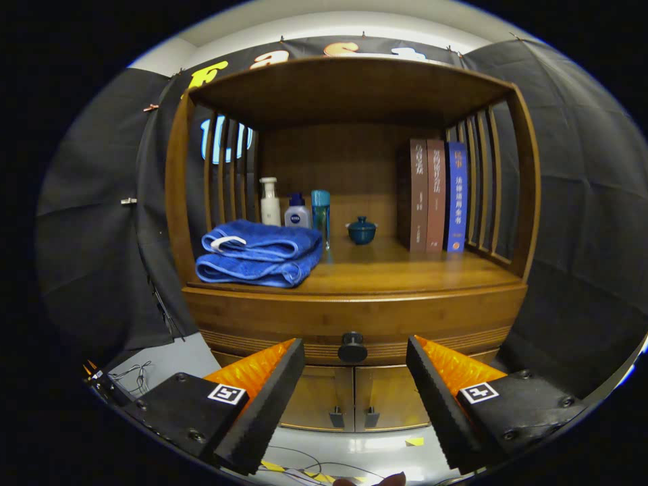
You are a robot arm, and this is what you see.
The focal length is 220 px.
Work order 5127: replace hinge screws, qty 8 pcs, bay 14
> how far away is pixel [366, 201] from pixel [303, 293]
Report lengths in centimetres. No need to be exact.
39 cm.
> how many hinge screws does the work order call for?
8 pcs
> How far off is the round dark drawer knob at [352, 346] from whoever took this picture? Report lengths in centimetres. No need to be exact.
23 cm.
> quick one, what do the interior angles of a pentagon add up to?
They add up to 540 degrees.
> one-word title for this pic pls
Cabinet
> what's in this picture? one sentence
An open gripper faces a wooden cabinet whose shelf holds folded blue cloth, some bottles, a small lidded pot and a few thick books, with black curtains behind.
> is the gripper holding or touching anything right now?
No, the jaws are open with nothing between them.
> Now find how far the round dark drawer knob at [352, 346] is from pixel [209, 258]. Report lengths in centimetres. No need to be exact.
24 cm.
